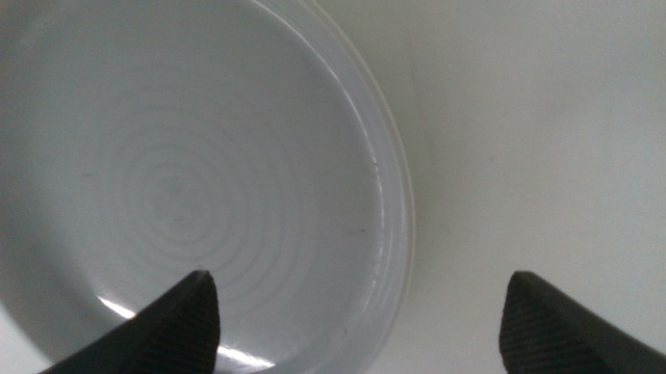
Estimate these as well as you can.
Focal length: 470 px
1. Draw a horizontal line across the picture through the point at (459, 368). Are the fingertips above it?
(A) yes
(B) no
A
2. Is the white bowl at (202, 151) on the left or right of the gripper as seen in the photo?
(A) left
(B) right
A
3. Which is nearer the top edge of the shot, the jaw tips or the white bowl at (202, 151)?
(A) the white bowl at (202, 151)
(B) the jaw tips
A
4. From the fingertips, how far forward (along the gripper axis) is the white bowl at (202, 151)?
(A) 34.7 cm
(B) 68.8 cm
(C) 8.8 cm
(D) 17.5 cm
C
